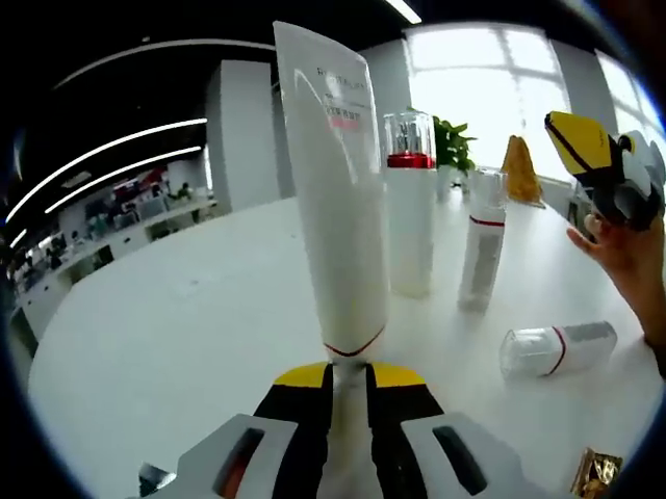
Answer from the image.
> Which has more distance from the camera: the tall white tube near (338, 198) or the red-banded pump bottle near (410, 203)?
The red-banded pump bottle
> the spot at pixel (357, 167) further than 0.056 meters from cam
Yes
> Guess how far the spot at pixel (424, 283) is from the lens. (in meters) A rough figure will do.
0.20 meters
